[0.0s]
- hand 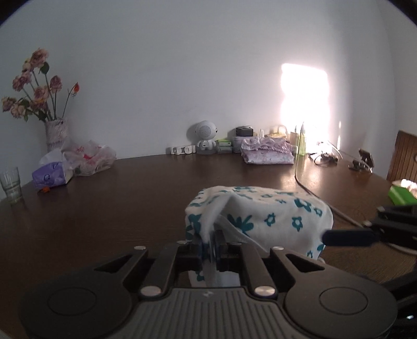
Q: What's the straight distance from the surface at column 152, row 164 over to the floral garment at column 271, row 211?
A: 0.585 m
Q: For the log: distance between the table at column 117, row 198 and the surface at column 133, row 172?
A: 0.202 m
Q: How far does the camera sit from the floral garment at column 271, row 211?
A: 0.137 m
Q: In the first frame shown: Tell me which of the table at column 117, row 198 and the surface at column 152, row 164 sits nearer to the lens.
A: the table at column 117, row 198
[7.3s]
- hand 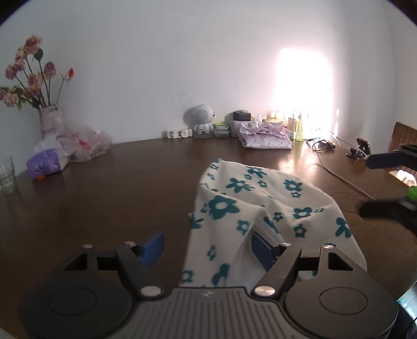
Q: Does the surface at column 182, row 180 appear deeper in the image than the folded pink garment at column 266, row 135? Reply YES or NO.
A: NO
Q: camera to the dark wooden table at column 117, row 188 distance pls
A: 0.377 m
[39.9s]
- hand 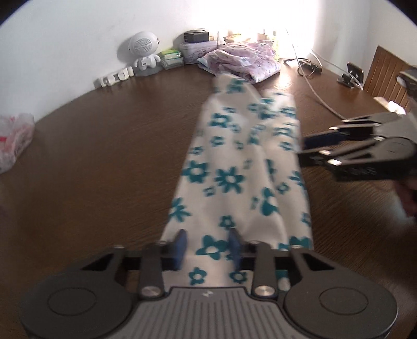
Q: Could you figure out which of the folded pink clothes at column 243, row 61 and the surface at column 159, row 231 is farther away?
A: the folded pink clothes at column 243, row 61
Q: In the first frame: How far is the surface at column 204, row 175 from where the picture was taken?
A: 0.521 m
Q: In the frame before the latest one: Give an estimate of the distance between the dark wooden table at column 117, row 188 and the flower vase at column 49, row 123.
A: 0.609 m
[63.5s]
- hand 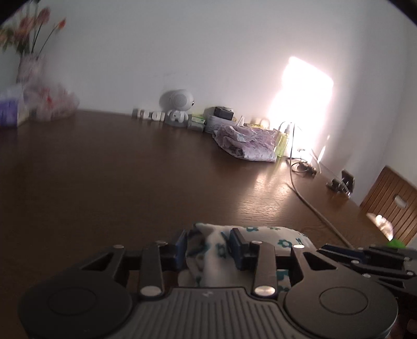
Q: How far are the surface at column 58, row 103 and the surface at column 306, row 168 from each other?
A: 0.860 m
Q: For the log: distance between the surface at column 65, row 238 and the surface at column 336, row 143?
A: 1.048 m
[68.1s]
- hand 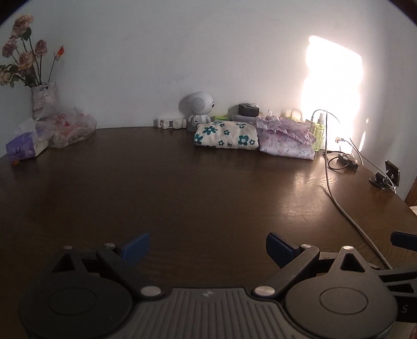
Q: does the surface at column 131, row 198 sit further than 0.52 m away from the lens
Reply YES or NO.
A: NO
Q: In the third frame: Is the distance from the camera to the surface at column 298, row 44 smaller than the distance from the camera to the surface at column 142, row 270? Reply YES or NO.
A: NO
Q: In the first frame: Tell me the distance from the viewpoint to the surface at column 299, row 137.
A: 0.688 m
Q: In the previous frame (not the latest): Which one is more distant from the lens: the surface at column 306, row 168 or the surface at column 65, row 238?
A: the surface at column 306, row 168
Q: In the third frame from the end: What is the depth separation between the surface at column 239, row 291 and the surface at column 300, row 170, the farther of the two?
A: 0.167 m
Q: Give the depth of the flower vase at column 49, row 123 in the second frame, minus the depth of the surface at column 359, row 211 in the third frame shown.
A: 0.403 m
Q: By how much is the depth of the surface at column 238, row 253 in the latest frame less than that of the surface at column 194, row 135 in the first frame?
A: 0.592 m
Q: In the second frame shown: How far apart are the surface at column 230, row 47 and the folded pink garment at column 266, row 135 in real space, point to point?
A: 0.425 m
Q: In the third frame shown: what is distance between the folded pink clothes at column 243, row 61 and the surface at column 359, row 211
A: 0.339 m
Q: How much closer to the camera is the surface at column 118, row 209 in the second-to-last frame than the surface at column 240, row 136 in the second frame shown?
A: 0.444 m
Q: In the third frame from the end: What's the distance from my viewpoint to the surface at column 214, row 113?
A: 0.236 m
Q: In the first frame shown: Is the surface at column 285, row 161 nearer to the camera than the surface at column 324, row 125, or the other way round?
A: the surface at column 285, row 161
